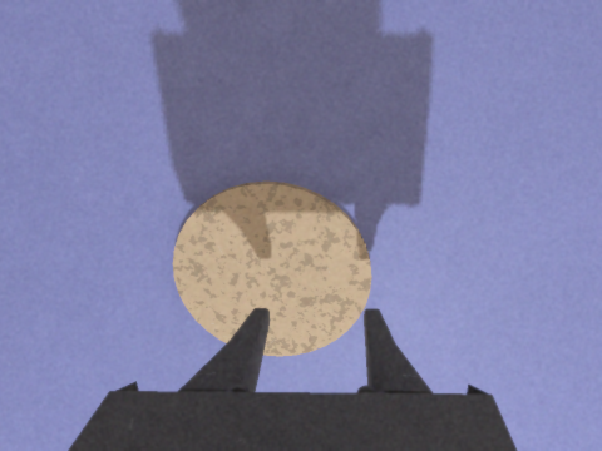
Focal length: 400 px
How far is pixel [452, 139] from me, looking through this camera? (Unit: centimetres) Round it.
17 cm

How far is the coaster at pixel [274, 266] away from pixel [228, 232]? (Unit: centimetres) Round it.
3 cm

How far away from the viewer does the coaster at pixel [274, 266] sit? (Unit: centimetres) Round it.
19 cm

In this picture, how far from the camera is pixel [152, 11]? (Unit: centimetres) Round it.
16 cm

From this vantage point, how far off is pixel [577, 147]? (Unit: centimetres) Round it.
16 cm

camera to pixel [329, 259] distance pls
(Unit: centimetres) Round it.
19 cm

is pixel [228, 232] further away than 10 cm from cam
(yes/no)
yes

